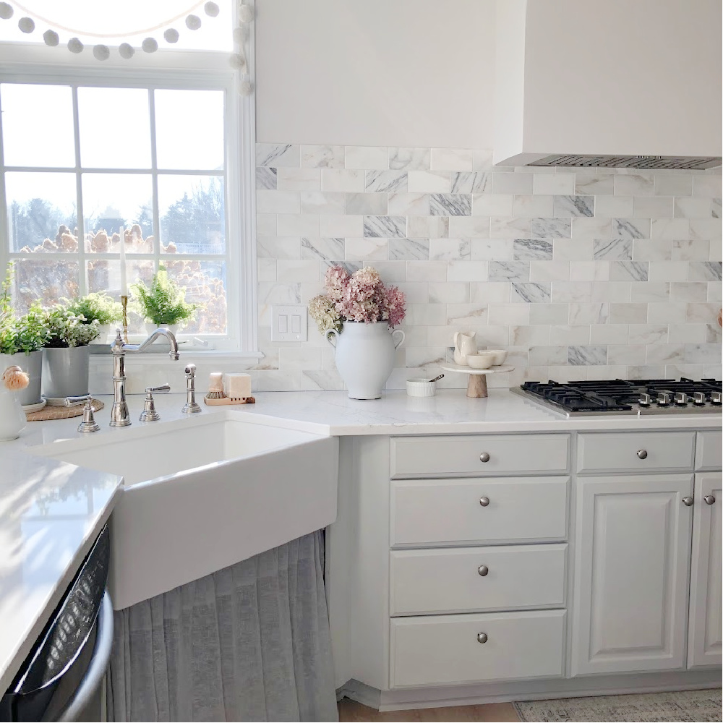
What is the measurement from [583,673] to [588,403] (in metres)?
0.85

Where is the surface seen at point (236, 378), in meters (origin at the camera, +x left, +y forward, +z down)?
(0.42, 2.45, 0.06)

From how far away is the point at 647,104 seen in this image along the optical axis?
241 cm

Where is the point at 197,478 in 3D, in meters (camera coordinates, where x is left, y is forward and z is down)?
(0.38, 1.71, 0.27)

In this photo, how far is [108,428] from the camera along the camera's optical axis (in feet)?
6.71

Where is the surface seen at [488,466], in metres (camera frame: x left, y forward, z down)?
(-0.38, 2.19, 0.31)

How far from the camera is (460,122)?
2723mm

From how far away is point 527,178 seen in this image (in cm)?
276

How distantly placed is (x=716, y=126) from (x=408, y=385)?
1347 mm

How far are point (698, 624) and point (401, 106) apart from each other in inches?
79.6

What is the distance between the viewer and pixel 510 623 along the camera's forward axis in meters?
2.24

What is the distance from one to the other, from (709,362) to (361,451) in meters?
1.57

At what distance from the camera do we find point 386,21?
265 cm

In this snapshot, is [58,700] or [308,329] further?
[308,329]

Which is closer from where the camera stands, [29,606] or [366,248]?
[29,606]

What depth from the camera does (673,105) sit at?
2.42 metres

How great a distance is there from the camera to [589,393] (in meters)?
2.42

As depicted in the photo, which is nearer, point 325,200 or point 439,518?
point 439,518

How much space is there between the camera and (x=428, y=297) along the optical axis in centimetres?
276

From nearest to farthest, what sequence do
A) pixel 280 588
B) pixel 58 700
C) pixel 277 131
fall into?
pixel 58 700
pixel 280 588
pixel 277 131

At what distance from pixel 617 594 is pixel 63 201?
90.4 inches

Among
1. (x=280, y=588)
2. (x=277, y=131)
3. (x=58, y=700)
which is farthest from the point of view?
(x=277, y=131)

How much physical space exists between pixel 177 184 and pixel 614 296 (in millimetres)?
1706
